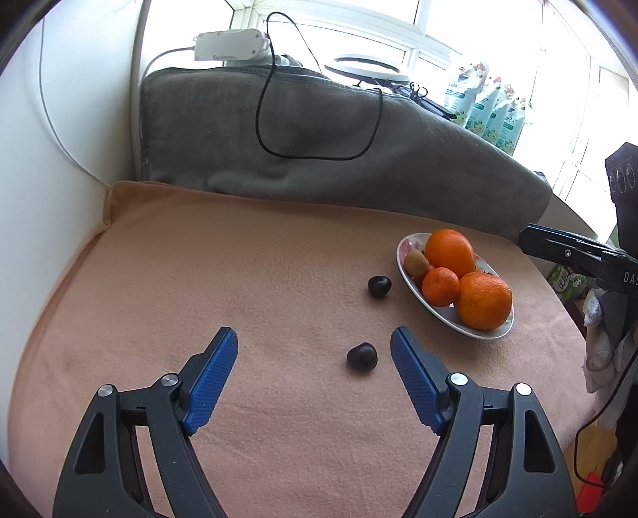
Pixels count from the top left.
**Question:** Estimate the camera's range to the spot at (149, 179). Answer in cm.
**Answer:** 28.4 cm

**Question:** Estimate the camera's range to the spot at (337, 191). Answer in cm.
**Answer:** 33.2 cm

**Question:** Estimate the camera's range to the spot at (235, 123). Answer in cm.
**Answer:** 27.2 cm

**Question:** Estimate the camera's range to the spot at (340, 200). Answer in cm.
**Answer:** 34.7 cm

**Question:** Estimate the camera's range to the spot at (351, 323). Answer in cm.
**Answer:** 22.2 cm

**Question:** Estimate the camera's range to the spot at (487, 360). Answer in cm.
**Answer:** 20.2 cm

